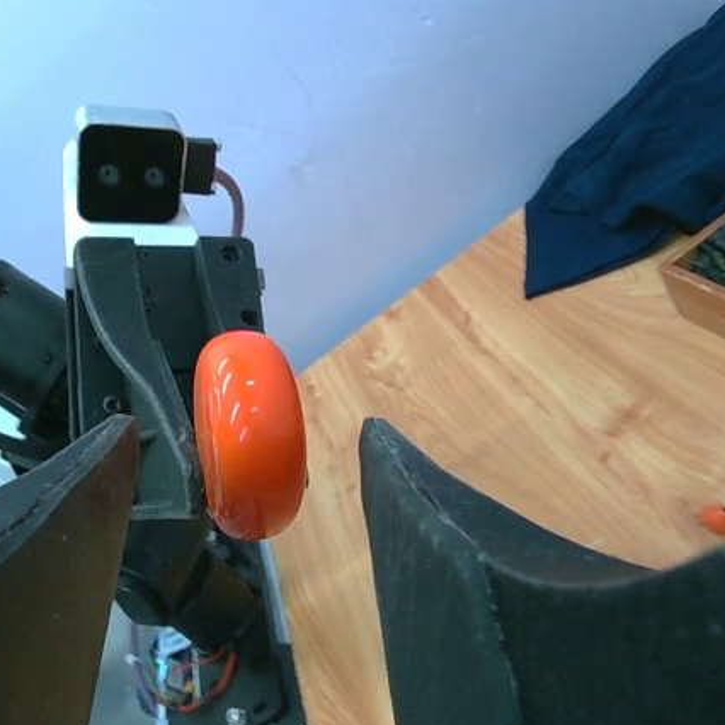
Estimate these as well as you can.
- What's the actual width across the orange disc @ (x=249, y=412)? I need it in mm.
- 27 mm
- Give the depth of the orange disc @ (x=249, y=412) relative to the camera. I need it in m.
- 0.164 m
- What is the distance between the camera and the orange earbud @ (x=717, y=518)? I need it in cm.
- 35.0 cm
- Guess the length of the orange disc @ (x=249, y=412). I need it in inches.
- 2.1 in
